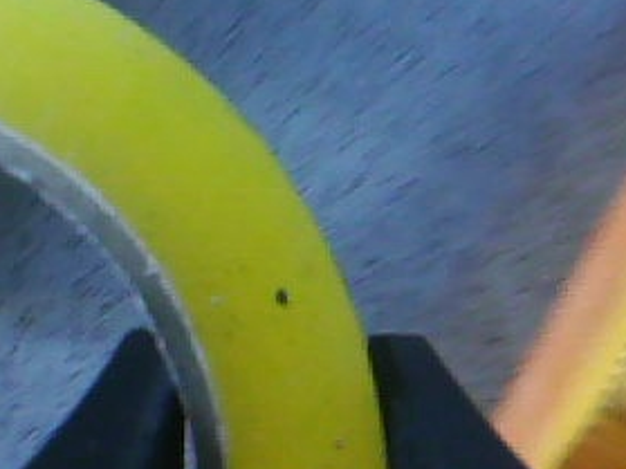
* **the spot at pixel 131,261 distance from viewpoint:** 3.9 inches
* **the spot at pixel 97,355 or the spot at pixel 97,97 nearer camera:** The spot at pixel 97,97
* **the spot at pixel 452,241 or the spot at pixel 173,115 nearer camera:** The spot at pixel 173,115
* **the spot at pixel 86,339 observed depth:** 11.2 inches
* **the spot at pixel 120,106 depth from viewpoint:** 3.9 inches
